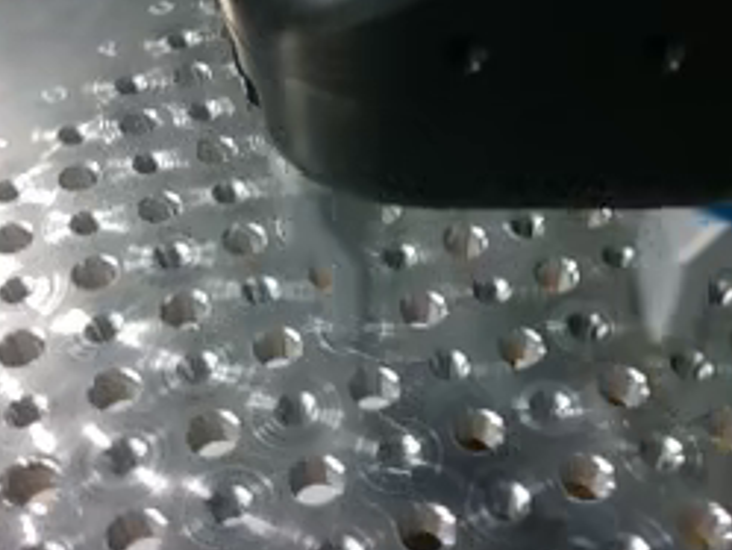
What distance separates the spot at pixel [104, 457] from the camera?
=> 0.153 m
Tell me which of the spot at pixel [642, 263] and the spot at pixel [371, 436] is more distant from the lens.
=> the spot at pixel [642, 263]
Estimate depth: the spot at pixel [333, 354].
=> 0.165 m
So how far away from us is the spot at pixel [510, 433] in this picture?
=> 0.153 m
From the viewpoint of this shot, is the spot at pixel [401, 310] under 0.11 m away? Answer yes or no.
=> no
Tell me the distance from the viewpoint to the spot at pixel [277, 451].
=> 0.152 m
